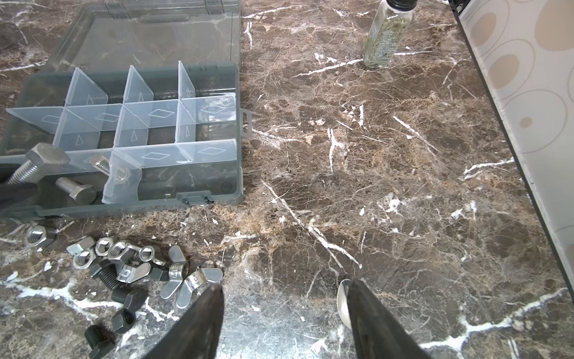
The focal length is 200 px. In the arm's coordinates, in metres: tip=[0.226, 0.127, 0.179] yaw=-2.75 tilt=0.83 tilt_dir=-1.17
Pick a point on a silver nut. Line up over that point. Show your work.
Silver nut: pixel (86, 242)
Going straight down, the gripper lands at: (286, 272)
Gap right in the image: about -0.243 m
Gap up in the image: about 0.034 m
Image right, in the arm's axes = (cos(yaw), sin(yaw)) = (cos(-2.75), sin(-2.75)) = (-0.924, -0.382)
Image up, in the arm's axes = (-sin(yaw), cos(yaw)) = (0.382, -0.924)
Move = gap right * image right + gap up * image up = -0.243 * (-0.924, -0.382) + 0.034 * (0.382, -0.924) = (0.238, 0.061) m
Target = tip + move = (0.226, 0.127) + (0.238, 0.061) = (0.464, 0.188) m
Distance to move = sqrt(0.238^2 + 0.061^2) = 0.246 m
Lined up to begin with (within 0.02 m)? 0.246 >= 0.02, so no
